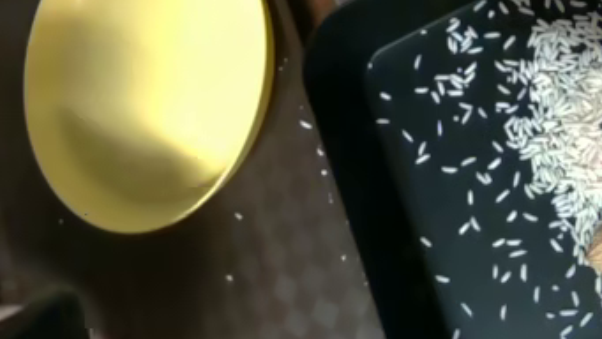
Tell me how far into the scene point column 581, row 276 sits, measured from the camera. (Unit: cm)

Approximately 21.7cm

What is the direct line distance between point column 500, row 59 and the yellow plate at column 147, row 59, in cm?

Approximately 20.4cm

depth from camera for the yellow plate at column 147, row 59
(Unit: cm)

Approximately 34.0cm

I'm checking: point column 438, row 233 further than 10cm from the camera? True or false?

True

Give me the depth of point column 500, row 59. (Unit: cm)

Approximately 23.3cm

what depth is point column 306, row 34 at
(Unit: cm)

Approximately 28.6cm

